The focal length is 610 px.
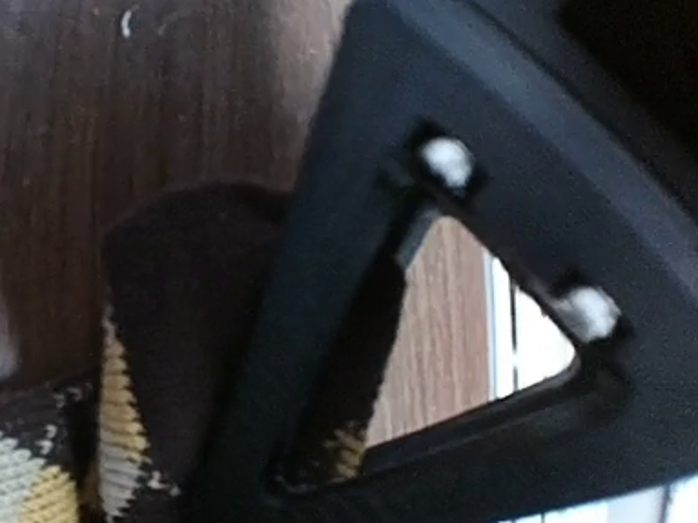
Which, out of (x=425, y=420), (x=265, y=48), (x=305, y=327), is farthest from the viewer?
(x=425, y=420)

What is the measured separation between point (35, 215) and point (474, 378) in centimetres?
14.3

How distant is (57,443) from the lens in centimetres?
7.9

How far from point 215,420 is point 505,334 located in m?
0.149

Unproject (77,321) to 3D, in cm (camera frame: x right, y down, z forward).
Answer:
(-4.3, 0.9, 9.1)

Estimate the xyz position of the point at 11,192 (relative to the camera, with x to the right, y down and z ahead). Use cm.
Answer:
(-5.1, -1.1, 8.4)

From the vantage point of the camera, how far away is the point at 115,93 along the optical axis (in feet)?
0.332

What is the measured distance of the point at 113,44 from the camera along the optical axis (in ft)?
0.334

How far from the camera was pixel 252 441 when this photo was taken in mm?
78

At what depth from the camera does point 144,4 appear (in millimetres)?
108

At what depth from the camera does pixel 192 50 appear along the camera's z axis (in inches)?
4.57

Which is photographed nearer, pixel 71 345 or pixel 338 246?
pixel 338 246

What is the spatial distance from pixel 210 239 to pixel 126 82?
0.118 feet

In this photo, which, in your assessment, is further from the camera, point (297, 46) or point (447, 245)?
point (447, 245)

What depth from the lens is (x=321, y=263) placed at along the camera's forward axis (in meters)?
0.070

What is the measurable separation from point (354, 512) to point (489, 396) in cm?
13.4

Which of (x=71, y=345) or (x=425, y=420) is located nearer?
(x=71, y=345)

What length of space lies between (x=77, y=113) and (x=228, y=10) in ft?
0.155

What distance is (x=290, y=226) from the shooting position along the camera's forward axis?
71mm

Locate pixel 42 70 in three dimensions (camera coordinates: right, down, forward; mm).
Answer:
(-50, -33, 90)

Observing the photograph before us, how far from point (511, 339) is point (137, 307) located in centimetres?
15.8

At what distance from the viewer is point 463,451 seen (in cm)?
6.7

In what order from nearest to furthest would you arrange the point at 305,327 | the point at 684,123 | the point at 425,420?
the point at 684,123 < the point at 305,327 < the point at 425,420
